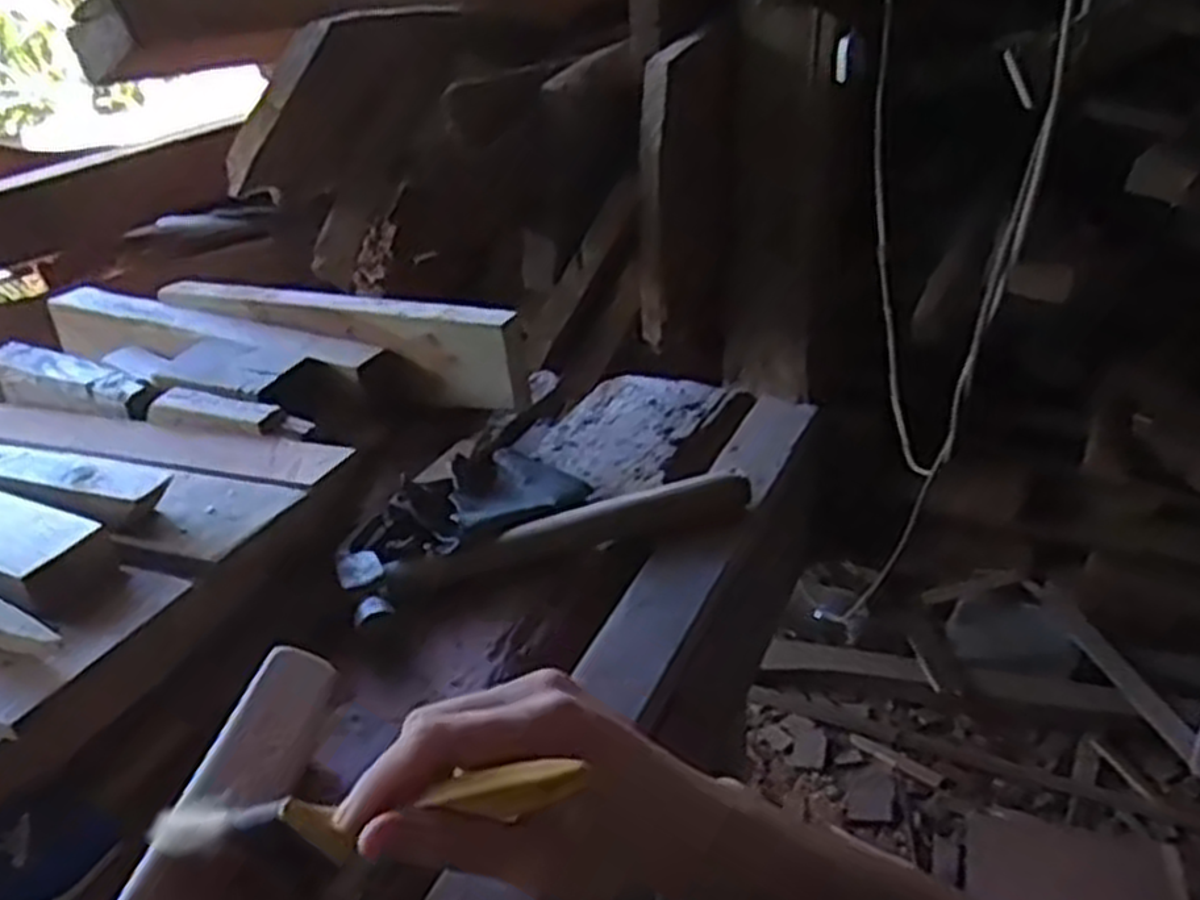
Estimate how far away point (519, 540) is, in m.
0.658
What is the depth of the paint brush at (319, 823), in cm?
36.7
